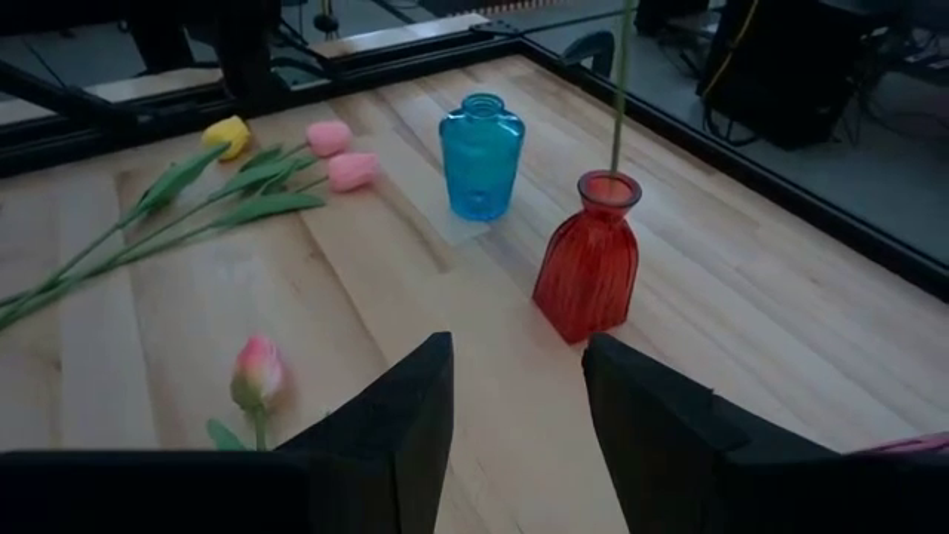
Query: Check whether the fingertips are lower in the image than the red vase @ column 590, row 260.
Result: Yes.
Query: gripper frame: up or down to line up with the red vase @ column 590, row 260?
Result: Down.
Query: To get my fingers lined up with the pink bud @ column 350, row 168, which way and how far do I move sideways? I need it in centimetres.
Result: 12.9 centimetres to the left.
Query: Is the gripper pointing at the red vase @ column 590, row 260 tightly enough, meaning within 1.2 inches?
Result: No.
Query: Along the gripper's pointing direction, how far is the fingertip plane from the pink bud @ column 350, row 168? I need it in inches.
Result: 13.7 inches.
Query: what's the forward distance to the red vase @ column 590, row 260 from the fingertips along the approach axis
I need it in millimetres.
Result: 179 millimetres.
